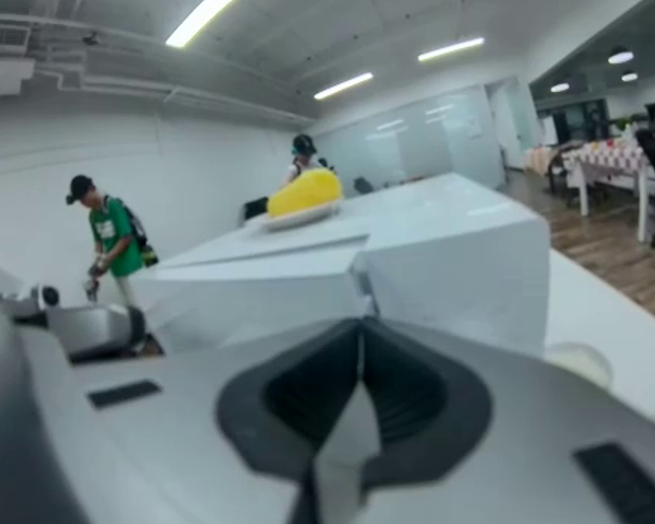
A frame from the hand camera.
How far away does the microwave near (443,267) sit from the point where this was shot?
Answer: 11 cm
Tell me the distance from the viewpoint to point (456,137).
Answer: 383 cm
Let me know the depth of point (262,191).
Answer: 416 cm
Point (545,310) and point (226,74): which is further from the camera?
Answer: Point (226,74)
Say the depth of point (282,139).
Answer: 472 cm
